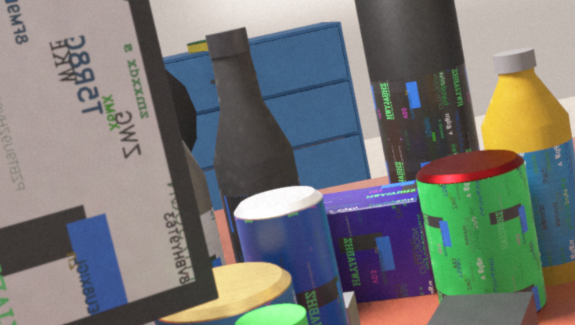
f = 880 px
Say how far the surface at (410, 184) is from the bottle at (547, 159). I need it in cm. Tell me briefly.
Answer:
Straight line: 12 cm.
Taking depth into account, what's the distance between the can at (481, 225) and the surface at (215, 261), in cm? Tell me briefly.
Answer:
It's about 18 cm.
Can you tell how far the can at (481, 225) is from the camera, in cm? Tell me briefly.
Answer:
That's 58 cm.
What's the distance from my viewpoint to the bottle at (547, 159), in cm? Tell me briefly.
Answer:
I'd say 63 cm.
